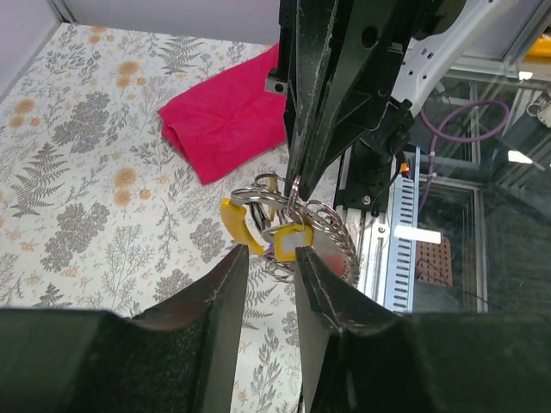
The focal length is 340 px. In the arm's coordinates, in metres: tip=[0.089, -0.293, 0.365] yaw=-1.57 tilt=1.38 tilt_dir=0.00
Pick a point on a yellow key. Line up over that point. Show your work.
Yellow key: pixel (295, 236)
Spot straight below the gripper: (278, 347)
Error right in the picture: about 0.013 m
Error up in the picture: about 0.020 m
Picture right, in the arm's axes = (cos(yaw), sin(yaw)) = (cos(-1.57), sin(-1.57)) = (0.001, -1.000)
Picture up, in the arm's axes = (-sin(yaw), cos(yaw)) = (1.000, 0.001)
Move = error right * picture right + error up * picture up = 0.013 * (0.001, -1.000) + 0.020 * (1.000, 0.001) = (0.020, -0.013) m
New position = tip + move = (0.089, -0.293) + (0.020, -0.013) = (0.109, -0.306) m
Length of the move = sqrt(0.020^2 + (-0.013)^2) = 0.024 m
Already lined up (within 0.02 m)? 0.024 >= 0.02, so no
